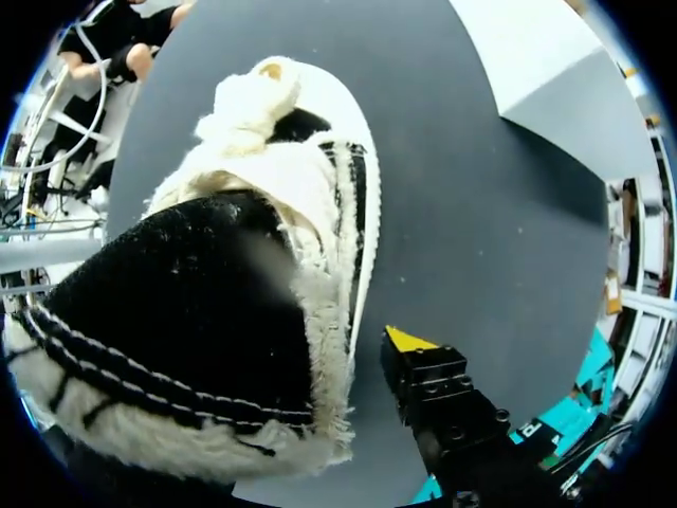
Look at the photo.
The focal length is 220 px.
**Can you tell how far the spot at [194, 91] is from the camera? Give it in inches. A rough figure will do. Return JSON.**
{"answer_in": 5}

**Measure the straight-line distance from the spot at [321, 68] to the spot at [194, 91]. Give it in inches. A rough figure will do. Return JSON.**
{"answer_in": 5}

**Can you tell how far the spot at [394, 129] is from the camera? Give it in inches. A rough figure will do. Return JSON.**
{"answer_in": 5}

**What's the distance to the spot at [514, 268] from the camera position? Give it in inches. A rough figure will do. Return JSON.**
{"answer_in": 6}

**Give the 3D distance separating the spot at [514, 268] and the spot at [398, 268]. Give it in inches. A rough figure will do. Return JSON.**
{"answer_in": 4}

**What is the depth value of the spot at [386, 227]? Give it in inches. A rough figure will do. Return JSON.**
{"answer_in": 6}

**please estimate depth for the spot at [321, 68]
Give it in inches. A rough figure will do. Return JSON.**
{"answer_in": 5}

**Quick one: depth of the spot at [398, 268]? Give it in inches. A rough figure will do. Return JSON.**
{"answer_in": 6}

